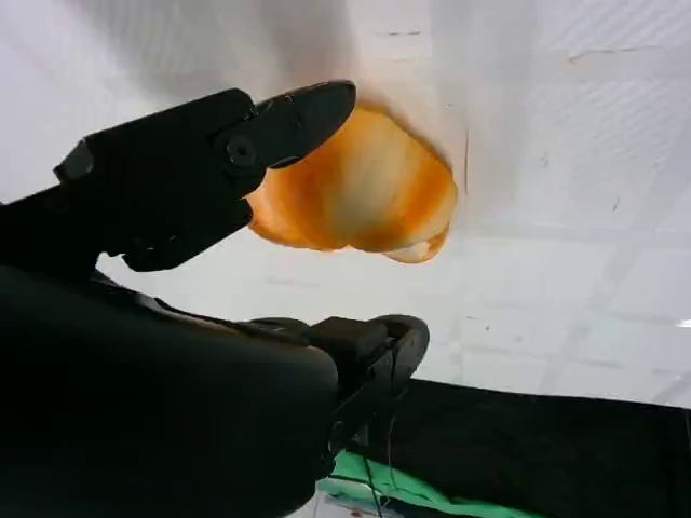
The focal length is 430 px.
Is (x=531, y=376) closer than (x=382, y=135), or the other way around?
(x=382, y=135)

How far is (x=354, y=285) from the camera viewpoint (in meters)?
0.293

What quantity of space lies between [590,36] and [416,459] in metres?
0.505

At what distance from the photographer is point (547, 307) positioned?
0.265 metres

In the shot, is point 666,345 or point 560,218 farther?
point 666,345

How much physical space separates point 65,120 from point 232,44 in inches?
5.03

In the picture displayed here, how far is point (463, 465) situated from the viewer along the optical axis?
50.3 centimetres

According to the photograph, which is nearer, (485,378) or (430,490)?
(485,378)

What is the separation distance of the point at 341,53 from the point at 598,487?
1.854ft

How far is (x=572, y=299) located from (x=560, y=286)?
0.017 metres

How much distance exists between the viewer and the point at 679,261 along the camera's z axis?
8.39 inches

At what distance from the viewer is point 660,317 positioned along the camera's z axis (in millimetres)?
257

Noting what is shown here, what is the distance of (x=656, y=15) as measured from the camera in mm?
125

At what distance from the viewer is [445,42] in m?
0.148

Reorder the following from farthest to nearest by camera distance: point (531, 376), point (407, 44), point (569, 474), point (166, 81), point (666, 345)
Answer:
point (569, 474), point (531, 376), point (666, 345), point (166, 81), point (407, 44)

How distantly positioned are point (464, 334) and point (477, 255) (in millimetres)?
96

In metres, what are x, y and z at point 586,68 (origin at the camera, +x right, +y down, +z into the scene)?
(0.082, -0.066, 0.143)

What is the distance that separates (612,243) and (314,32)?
173 mm

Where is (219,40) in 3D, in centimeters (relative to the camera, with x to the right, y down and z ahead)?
(-5.1, -8.9, 16.8)

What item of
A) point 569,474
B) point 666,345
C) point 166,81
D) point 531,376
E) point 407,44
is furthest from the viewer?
point 569,474

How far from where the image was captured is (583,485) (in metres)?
0.490

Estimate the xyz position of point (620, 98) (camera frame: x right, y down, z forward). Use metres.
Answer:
(0.097, -0.059, 0.149)

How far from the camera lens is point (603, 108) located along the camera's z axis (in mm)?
153
